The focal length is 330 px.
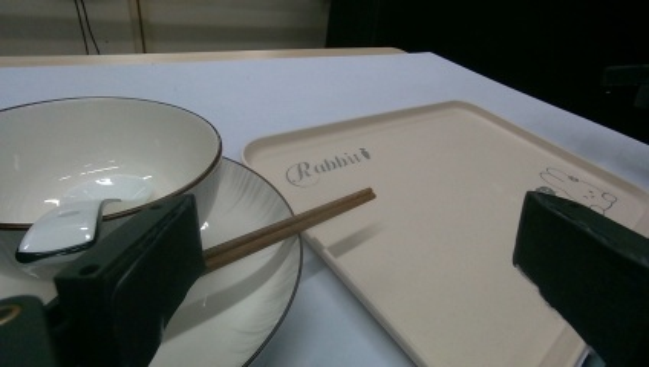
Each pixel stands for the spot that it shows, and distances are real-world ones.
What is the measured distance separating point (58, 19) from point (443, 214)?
1530 millimetres

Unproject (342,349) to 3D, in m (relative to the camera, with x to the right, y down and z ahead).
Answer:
(0.009, 0.087, 0.175)

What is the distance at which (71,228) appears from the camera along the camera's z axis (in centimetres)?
9.6

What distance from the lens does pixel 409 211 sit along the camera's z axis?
0.898 ft

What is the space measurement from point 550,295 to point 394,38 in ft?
4.841

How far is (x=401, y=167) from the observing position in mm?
328

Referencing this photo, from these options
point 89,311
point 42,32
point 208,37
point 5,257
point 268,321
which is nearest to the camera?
point 89,311

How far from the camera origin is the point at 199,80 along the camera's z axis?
402mm

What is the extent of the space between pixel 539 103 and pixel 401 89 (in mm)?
275

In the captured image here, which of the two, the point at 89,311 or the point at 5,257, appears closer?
the point at 89,311

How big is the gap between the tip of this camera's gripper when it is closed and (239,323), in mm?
96

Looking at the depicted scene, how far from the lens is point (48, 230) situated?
0.095m

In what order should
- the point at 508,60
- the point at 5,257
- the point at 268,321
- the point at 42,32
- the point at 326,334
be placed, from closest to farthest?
the point at 5,257, the point at 268,321, the point at 326,334, the point at 508,60, the point at 42,32

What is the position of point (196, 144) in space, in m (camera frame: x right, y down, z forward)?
(-0.074, -0.023, 0.191)

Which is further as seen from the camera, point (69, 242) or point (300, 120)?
point (300, 120)

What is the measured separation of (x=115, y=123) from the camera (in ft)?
0.639

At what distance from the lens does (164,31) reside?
1433 millimetres

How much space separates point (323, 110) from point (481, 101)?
0.958ft

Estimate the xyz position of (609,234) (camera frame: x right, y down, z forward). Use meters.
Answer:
(0.057, 0.010, 0.066)

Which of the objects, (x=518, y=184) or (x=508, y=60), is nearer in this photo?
(x=518, y=184)

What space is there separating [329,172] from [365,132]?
9.5 centimetres

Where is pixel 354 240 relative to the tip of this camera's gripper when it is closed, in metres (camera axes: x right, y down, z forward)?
(0.011, 0.033, 0.123)

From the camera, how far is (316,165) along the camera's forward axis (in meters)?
0.301

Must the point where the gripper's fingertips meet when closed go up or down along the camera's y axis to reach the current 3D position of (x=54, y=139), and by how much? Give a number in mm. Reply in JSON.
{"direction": "up", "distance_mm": 31}

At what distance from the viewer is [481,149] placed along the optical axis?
0.393m

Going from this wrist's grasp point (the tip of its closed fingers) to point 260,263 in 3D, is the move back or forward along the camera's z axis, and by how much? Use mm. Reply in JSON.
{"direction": "forward", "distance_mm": 80}

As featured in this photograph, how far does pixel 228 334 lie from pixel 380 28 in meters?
1.476
